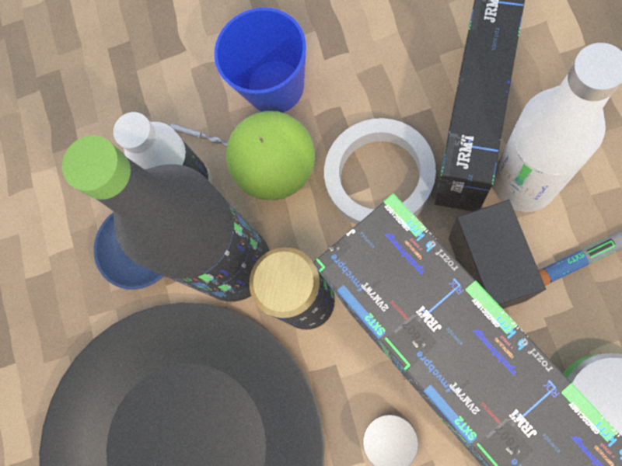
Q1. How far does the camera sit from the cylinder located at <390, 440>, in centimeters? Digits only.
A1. 53

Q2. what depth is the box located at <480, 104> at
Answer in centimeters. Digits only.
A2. 53

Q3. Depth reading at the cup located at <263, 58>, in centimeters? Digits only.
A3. 65

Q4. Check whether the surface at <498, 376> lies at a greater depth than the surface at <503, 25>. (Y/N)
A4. N

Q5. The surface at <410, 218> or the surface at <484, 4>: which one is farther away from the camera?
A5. surface at <484, 4>

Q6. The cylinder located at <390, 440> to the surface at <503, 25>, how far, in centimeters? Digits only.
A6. 36

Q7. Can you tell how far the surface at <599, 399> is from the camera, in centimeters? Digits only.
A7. 52

